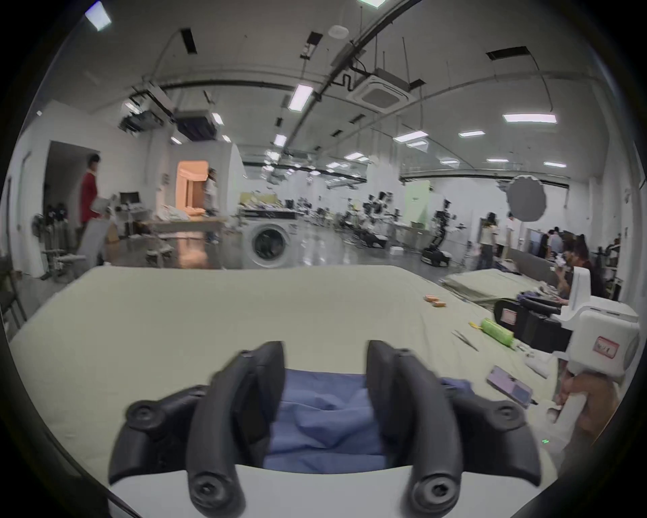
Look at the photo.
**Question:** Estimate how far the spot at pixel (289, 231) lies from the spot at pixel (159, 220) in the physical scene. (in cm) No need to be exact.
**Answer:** roughly 144 centimetres

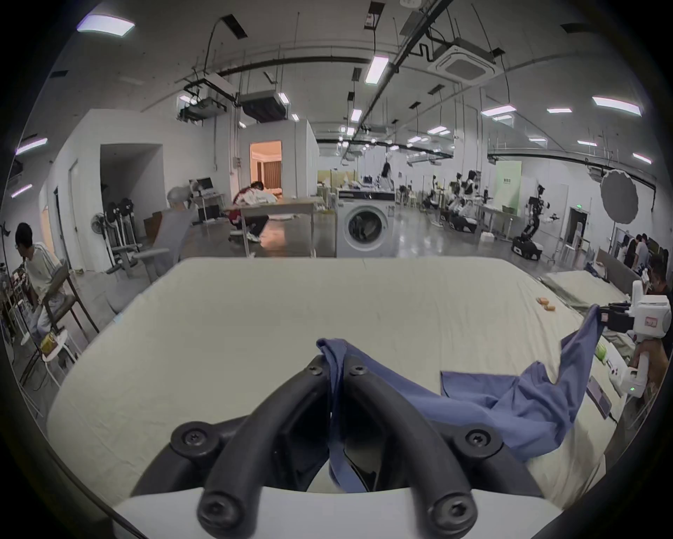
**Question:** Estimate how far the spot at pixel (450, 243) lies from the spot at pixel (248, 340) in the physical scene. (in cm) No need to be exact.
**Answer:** roughly 382 centimetres

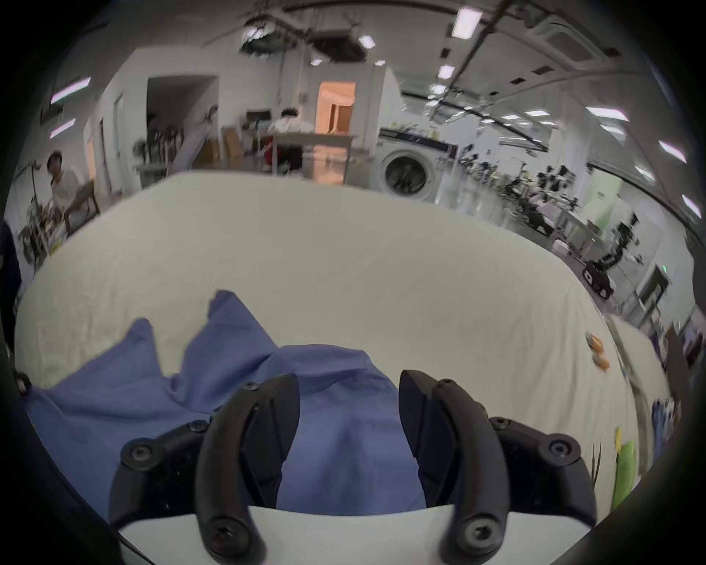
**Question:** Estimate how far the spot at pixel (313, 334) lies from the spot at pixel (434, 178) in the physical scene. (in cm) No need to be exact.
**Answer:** roughly 172 centimetres

